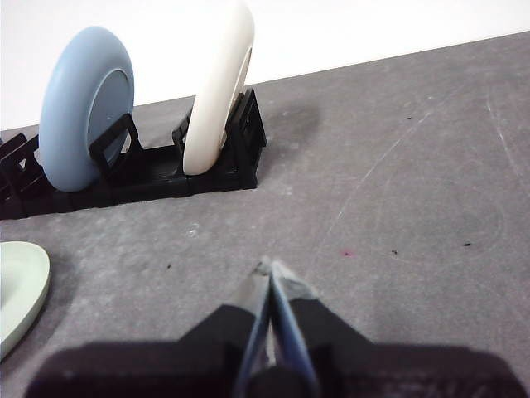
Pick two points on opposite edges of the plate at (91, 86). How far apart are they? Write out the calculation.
Physical size ≈ 17.5 cm
Edge pixels: (48, 179), (118, 39)
Apparent size = √((118 - 48)² + (179 - 39)²) = 157 px
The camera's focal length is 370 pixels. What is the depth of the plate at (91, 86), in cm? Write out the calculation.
Depth = focal length · physical size / apparent size = 370 · 17.5 / 157 = 41.2 cm
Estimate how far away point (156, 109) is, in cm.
74.2
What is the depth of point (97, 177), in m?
0.454
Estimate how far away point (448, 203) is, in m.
0.326
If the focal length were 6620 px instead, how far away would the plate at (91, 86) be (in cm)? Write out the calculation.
Depth = focal length · physical size / apparent size = 6620 · 17.5 / 157 = 737.9 cm
